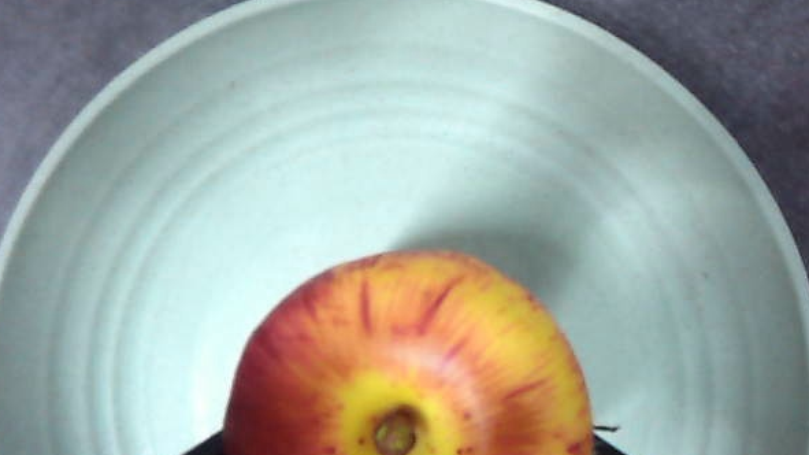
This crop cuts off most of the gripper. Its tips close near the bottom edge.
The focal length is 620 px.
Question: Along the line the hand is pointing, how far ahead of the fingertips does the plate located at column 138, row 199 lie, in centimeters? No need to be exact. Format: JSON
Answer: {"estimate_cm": 4}

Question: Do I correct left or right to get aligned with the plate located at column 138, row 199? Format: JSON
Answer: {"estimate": "left"}

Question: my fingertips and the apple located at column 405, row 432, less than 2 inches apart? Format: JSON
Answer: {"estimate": true}

